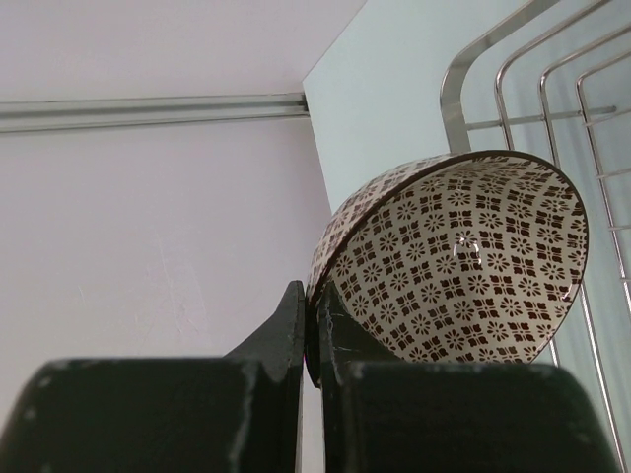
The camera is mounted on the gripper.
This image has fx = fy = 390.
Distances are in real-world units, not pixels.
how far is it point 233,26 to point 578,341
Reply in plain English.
It's about 416 millimetres.
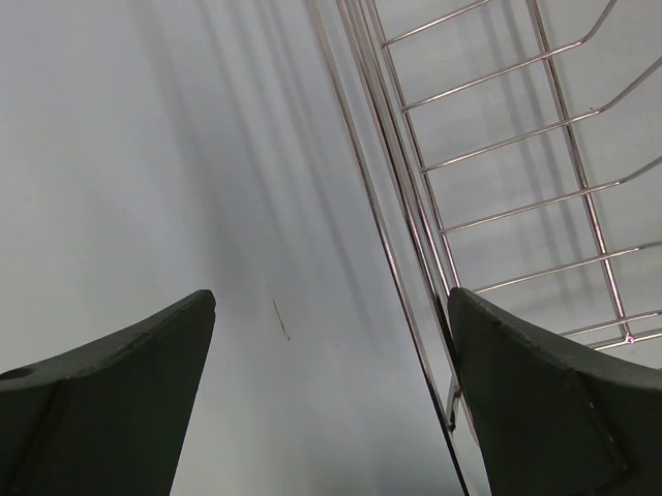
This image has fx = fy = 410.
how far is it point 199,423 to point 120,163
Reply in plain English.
It's about 168 millimetres.
